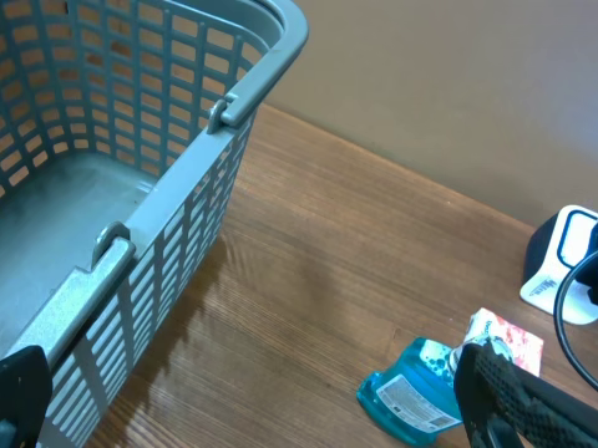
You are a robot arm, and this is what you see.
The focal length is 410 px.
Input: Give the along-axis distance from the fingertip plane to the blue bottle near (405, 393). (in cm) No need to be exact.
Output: 18 centimetres
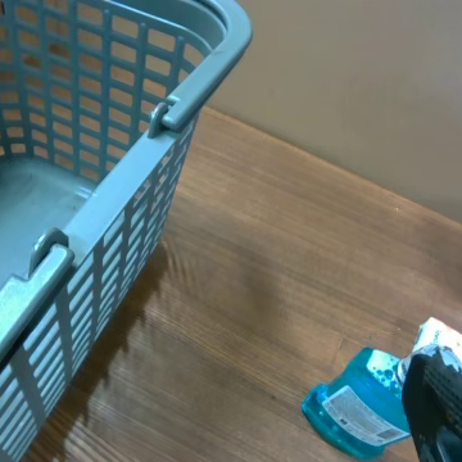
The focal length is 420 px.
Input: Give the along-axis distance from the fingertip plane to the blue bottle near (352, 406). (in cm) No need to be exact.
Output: 18 centimetres
